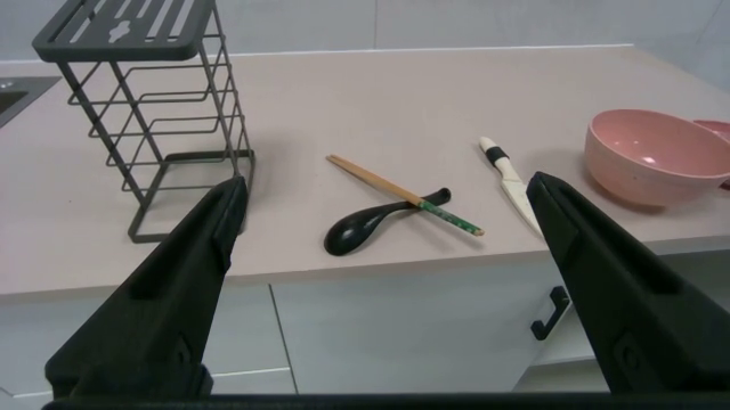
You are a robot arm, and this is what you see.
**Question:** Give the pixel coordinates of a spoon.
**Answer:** (365, 228)

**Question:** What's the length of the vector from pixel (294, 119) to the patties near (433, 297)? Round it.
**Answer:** I can't find the patties in this picture.

